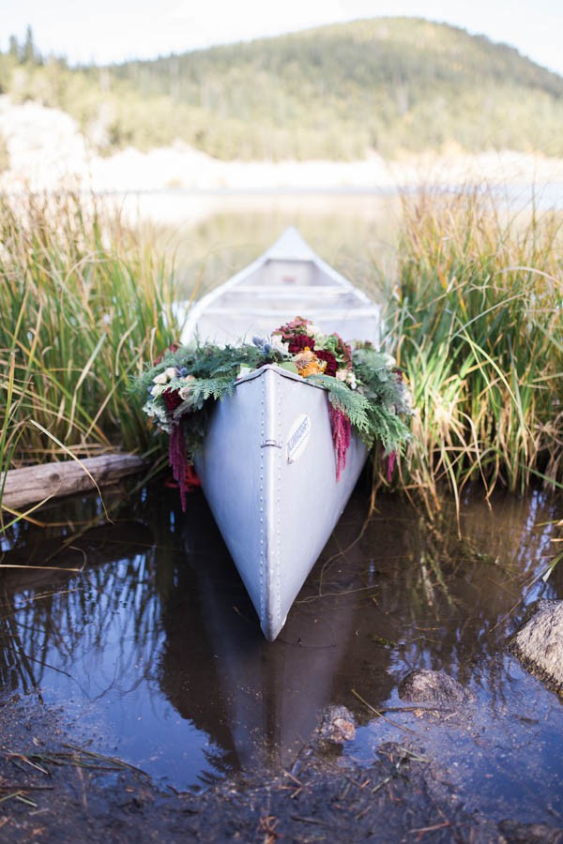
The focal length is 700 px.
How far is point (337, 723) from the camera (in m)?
2.44
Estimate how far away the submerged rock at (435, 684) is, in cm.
260.9
